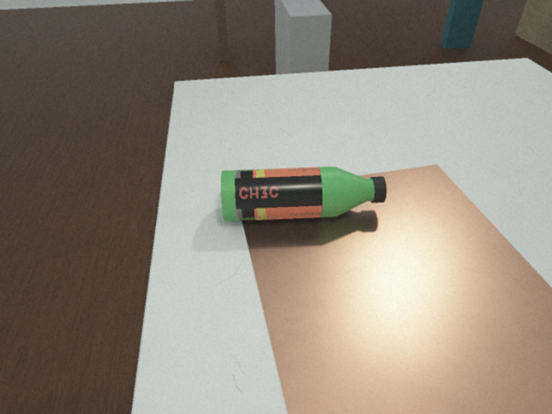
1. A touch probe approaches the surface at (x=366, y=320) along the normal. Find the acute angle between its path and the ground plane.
About 90 deg
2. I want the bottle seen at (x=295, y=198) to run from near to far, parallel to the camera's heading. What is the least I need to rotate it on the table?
About 88 deg
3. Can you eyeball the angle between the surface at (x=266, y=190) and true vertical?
About 47 deg
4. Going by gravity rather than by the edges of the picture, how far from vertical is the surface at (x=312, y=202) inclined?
About 15 deg
